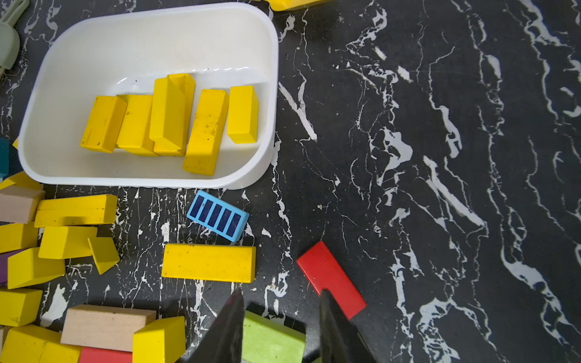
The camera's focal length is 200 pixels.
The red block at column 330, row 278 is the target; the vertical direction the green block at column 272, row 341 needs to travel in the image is up.
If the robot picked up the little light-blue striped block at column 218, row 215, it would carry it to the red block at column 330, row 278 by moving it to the right in the frame.
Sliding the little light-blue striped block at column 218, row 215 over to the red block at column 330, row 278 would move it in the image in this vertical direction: down.
